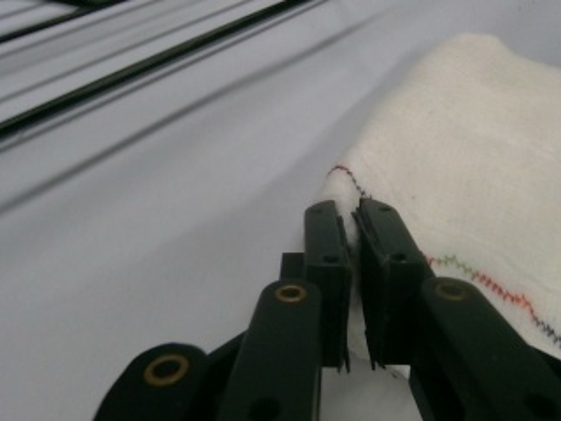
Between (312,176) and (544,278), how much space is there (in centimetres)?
8.4

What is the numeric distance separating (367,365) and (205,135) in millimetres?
99

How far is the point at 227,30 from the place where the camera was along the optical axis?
0.173 meters

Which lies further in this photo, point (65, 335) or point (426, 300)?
point (65, 335)

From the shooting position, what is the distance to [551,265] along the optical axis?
113mm

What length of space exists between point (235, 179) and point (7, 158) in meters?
0.076

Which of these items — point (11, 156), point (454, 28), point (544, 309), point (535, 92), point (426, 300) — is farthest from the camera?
point (454, 28)

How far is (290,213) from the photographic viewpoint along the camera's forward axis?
0.455 ft

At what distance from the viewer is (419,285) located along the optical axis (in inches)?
2.78

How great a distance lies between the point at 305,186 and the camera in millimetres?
144

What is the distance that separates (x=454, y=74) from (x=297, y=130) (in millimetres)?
73

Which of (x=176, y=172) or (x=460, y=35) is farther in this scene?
(x=460, y=35)

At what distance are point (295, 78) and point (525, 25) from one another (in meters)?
0.151

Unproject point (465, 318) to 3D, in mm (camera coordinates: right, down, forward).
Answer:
(30, 18, 60)

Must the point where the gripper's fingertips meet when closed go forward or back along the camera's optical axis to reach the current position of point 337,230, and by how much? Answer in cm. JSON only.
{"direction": "back", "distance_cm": 2.4}

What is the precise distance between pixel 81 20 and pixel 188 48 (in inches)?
1.76

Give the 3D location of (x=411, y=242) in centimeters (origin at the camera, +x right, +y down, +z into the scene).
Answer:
(2.8, 0.7, 7.8)

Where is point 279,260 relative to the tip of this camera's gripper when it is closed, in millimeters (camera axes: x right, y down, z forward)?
(-18, 11, 19)

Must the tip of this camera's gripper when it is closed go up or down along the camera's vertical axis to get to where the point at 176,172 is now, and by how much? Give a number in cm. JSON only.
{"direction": "up", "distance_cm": 2.0}

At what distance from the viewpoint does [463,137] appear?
0.460ft

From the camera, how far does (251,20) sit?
0.178 metres

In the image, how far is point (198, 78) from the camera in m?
0.160

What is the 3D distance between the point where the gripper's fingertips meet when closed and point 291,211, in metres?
0.031

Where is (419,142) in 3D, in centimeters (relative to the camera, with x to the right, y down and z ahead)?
(5.0, -2.4, 13.3)

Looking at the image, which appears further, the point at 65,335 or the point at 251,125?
the point at 251,125

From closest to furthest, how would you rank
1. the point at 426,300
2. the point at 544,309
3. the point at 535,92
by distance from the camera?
the point at 426,300, the point at 544,309, the point at 535,92

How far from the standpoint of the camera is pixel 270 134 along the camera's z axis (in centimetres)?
15.3
